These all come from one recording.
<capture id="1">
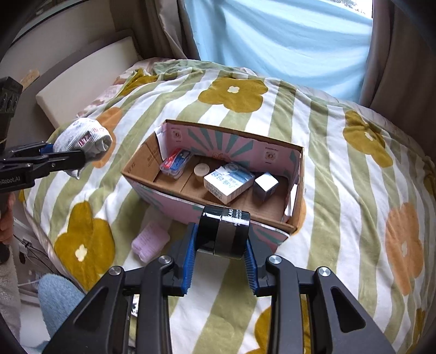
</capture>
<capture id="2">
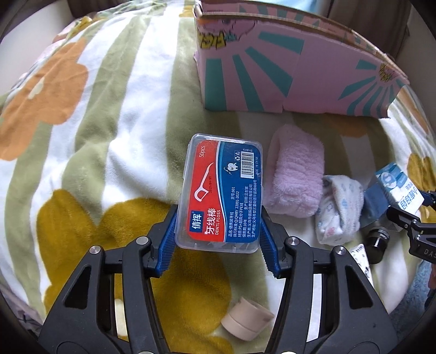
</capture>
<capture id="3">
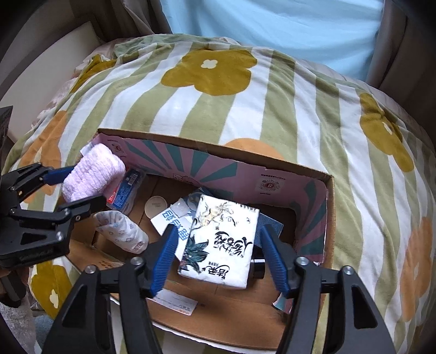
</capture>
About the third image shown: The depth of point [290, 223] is 8.2 in.
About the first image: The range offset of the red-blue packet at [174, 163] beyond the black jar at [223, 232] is 10.4 in.
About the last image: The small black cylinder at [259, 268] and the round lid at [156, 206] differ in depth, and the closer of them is the small black cylinder.
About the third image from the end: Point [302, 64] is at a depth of 26.0 in.
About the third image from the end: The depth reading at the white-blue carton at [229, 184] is 12.4 in.
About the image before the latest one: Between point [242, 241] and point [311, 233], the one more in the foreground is point [242, 241].
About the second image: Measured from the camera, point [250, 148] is 4.6 in away.
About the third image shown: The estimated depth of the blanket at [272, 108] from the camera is 12.0 in.
